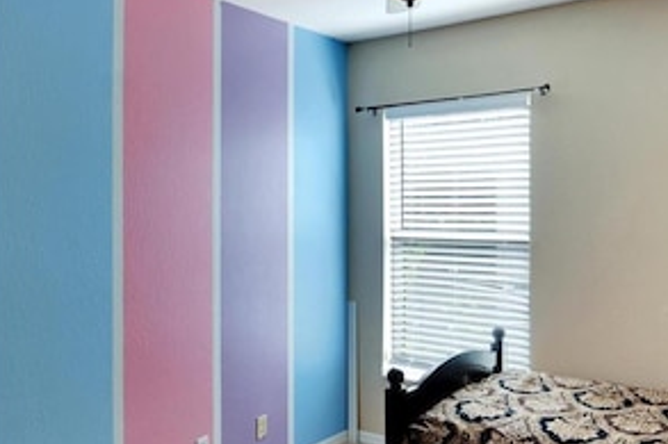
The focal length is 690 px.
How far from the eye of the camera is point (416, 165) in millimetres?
4004

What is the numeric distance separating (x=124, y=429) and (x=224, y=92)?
1623 millimetres

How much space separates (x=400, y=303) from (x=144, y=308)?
5.33ft

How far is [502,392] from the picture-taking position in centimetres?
305

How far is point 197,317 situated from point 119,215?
65 cm

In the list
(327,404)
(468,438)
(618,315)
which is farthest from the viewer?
(327,404)

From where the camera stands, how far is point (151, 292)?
3068 millimetres

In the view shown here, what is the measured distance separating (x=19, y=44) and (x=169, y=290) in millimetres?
1203

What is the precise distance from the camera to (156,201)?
308cm

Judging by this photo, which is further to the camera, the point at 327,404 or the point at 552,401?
the point at 327,404

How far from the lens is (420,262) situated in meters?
4.02

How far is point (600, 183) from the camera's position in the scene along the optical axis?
3324 mm

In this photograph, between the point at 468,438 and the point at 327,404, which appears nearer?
the point at 468,438

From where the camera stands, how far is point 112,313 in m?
2.91

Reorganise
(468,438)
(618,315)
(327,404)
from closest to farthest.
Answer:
1. (468,438)
2. (618,315)
3. (327,404)

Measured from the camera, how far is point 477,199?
3.76m

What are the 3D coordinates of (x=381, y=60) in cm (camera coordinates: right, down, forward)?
(29, -97, 408)

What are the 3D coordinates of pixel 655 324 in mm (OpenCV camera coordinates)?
(1503, 477, 3175)

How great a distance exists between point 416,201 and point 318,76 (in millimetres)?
932

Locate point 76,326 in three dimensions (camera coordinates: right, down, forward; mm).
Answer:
(-1020, 416, 2778)

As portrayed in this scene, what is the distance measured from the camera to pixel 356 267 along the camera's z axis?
4235 mm

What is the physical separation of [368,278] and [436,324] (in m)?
0.51

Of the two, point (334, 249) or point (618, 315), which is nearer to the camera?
point (618, 315)
